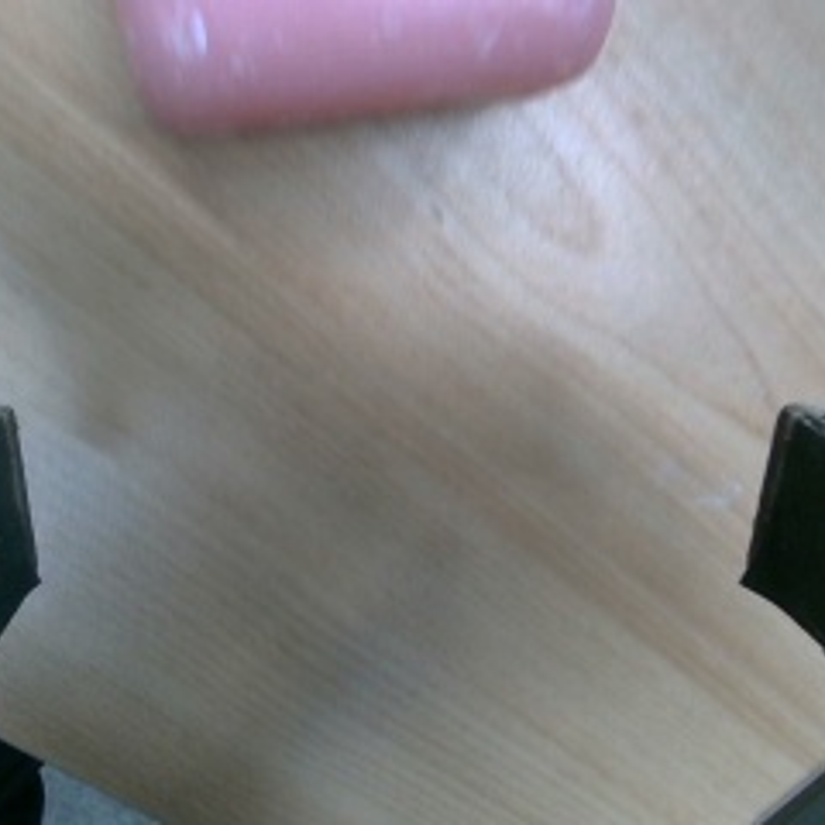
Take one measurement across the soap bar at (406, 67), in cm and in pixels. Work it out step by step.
Actual span ≈ 4.8 cm
Opposite edges: (132, 67), (589, 67)
Span in pixels = 589 - 132 = 457 px
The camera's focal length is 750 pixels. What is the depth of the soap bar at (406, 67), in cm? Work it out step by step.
Distance from the camera = focal length × actual span / span in pixels = 750 × 4.8 / 457 = 7.9 cm
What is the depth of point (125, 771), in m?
0.129
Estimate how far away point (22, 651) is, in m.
0.121
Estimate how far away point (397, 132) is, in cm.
10.5
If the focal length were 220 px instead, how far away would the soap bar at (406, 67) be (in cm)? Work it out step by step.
Distance from the camera = focal length × actual span / span in pixels = 220 × 4.8 / 457 = 2.3 cm
